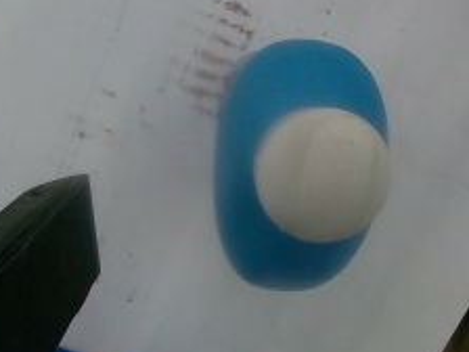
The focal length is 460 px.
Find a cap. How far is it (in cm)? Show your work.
Pixel: (321, 172)
Opposite edges: (254, 174), (390, 174)
Apparent span = 390 - 254 = 136 px
Actual span ≈ 3.1 cm
Depth = focal length × actual span / apparent span = 460 × 3.1 / 136 = 10.5 cm
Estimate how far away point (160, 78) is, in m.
0.284
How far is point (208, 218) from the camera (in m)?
0.303
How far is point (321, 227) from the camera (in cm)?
10.7
